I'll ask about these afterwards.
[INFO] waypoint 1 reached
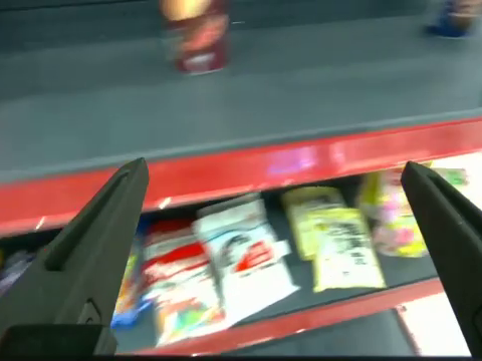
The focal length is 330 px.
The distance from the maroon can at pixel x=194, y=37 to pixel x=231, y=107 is 102 mm.
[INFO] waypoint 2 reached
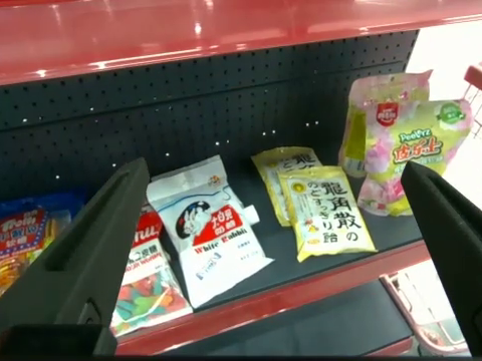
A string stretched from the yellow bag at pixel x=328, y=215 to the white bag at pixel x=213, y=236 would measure 193 mm.
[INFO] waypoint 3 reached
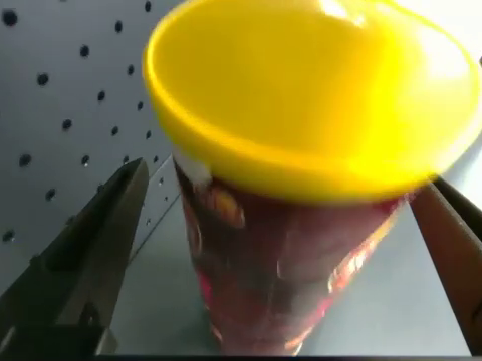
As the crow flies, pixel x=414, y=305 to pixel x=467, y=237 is 182 mm.
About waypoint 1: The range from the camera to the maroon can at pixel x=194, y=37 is 375 mm.
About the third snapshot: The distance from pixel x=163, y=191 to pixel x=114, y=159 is 73 mm.
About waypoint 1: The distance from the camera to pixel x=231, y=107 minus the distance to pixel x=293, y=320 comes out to -258 mm.
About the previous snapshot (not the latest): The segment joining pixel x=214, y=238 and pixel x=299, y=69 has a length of 331 mm.
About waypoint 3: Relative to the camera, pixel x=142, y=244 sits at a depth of 270 mm.
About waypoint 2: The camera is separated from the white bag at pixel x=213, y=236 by 505 mm.
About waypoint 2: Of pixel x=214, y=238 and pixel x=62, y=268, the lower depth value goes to pixel x=62, y=268.
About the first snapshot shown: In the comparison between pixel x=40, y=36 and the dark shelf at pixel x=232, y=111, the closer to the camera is the dark shelf at pixel x=232, y=111.
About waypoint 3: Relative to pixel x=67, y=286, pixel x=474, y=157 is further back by 255 mm.
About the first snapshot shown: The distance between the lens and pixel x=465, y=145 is 331 mm.
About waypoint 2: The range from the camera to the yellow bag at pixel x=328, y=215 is 543 mm.
